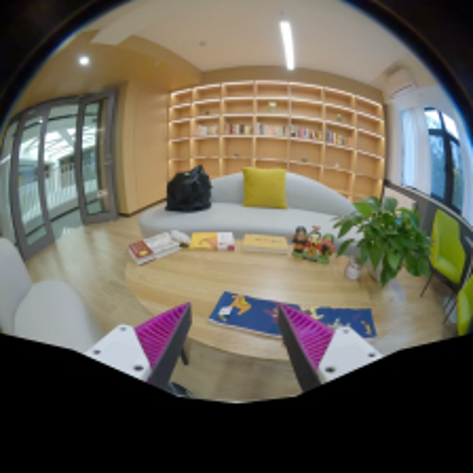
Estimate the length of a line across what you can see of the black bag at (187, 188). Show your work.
Physical span ≈ 34.3 cm
Endpoints: (167, 188), (210, 188)
Span in pixels = 210 - 167 = 43 px
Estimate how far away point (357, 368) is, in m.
0.053
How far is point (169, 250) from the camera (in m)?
0.762
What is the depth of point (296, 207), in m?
1.681
